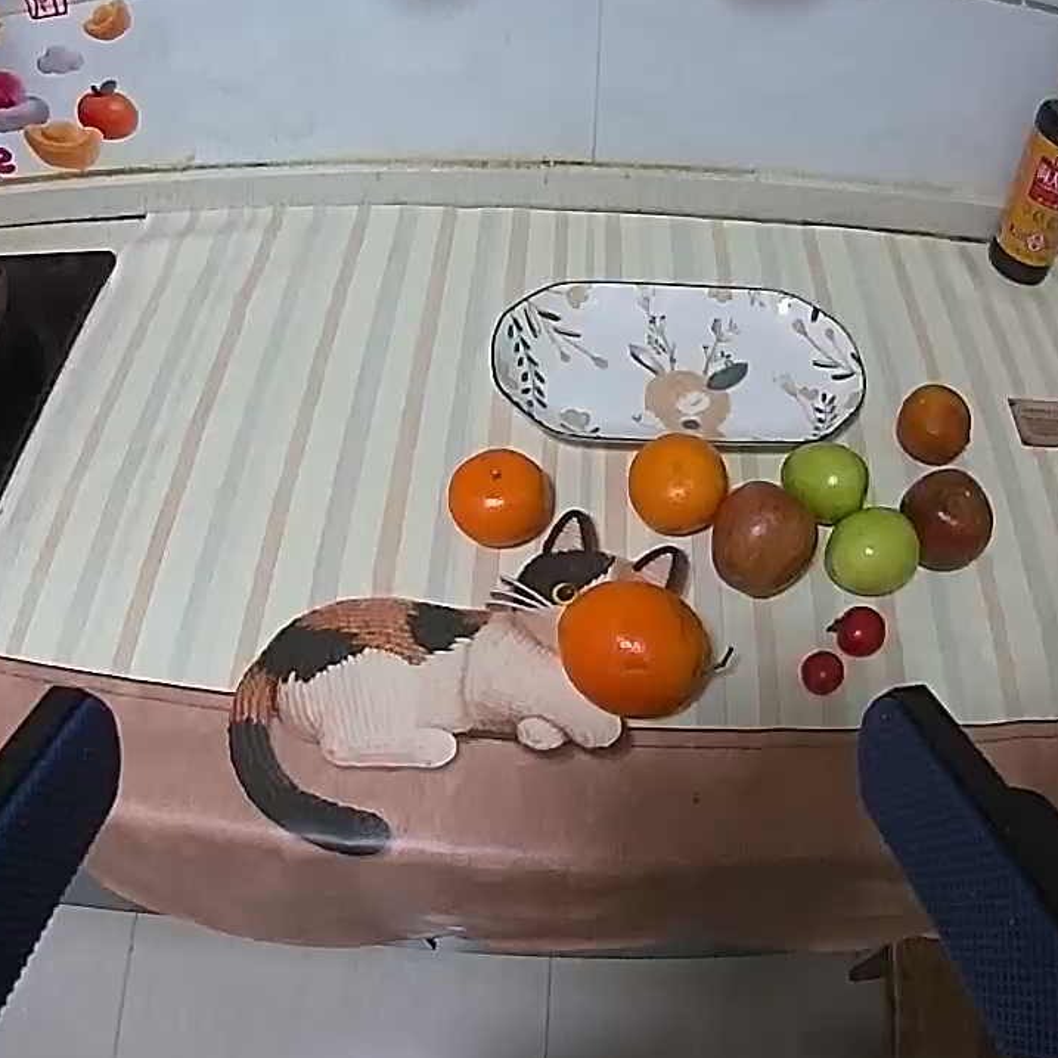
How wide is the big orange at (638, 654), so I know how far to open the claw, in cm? Around 8.3 cm, I'd say.
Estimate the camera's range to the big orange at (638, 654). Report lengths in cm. Its depth is about 47.0 cm.
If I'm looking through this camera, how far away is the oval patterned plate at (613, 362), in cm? It's roughly 65.3 cm from the lens.
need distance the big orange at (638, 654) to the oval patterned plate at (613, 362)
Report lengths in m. I get 0.250 m.
